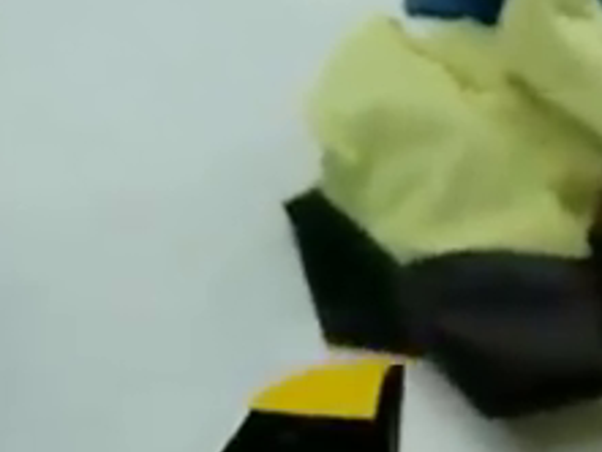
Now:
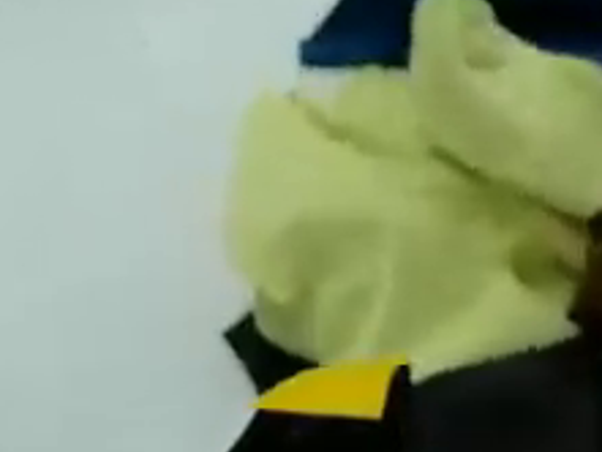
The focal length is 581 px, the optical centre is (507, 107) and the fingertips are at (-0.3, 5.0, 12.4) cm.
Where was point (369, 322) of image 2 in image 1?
[414, 198]
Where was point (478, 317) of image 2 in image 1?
[509, 217]
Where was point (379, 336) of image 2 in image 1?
[420, 213]
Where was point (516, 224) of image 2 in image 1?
[563, 151]
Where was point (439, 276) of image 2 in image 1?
[485, 179]
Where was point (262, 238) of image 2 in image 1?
[343, 111]
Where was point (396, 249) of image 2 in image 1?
[454, 151]
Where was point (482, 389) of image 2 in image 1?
[498, 275]
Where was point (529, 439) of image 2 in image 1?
[539, 328]
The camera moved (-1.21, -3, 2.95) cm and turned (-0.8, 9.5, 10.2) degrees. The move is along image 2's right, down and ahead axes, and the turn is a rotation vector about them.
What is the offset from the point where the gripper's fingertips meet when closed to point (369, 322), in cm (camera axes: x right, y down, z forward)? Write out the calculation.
In image 1: (414, 198)
Lens distortion: too large to triangulate
Estimated depth ≈ 17.5 cm
Right of the camera ≈ -4.5 cm
Down from the camera ≈ 7.0 cm
Offset = (right, down, depth) - fingertips = (-4.5, 7.0, 17.5) - (-0.3, 5.0, 12.4) = (-4.2, 2.0, 5.1) cm
Between the fingers? no
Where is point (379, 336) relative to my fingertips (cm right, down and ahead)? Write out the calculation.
In image 1: (420, 213)
Lens distortion: too large to triangulate
Estimated depth ≈ 17.1 cm
Right of the camera ≈ -4.0 cm
Down from the camera ≈ 7.3 cm
Offset = (right, down, depth) - fingertips = (-4.0, 7.3, 17.1) - (-0.3, 5.0, 12.4) = (-3.7, 2.3, 4.7) cm
Between the fingers? no
